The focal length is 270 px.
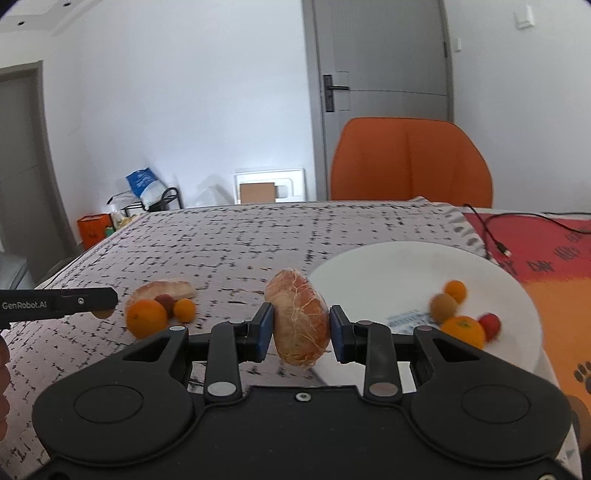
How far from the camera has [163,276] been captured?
31.4 cm

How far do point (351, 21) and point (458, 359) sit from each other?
5.873ft

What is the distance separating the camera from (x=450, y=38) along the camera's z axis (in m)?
1.145

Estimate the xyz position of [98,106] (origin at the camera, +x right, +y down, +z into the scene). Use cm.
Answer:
(-170.0, -113.4, 158.8)

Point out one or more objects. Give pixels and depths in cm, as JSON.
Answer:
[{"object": "plate", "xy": [388, 269], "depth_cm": 26.9}]

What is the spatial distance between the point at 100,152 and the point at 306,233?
2.348 meters

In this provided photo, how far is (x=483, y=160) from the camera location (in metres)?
0.638

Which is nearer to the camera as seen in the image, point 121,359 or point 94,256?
point 121,359

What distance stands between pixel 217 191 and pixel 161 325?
161.2 cm

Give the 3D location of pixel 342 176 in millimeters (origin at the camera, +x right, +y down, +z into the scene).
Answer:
(96, -168, 669)

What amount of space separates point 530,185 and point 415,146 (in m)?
0.527

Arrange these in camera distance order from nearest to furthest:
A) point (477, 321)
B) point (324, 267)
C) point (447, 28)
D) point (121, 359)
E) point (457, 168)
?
point (121, 359) < point (477, 321) < point (324, 267) < point (457, 168) < point (447, 28)

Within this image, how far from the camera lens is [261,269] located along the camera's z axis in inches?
12.66

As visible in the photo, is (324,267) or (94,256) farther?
(94,256)

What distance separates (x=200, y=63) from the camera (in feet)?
4.710

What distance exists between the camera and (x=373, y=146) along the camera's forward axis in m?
0.696

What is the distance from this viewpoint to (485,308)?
0.206m

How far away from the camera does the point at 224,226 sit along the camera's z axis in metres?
0.454
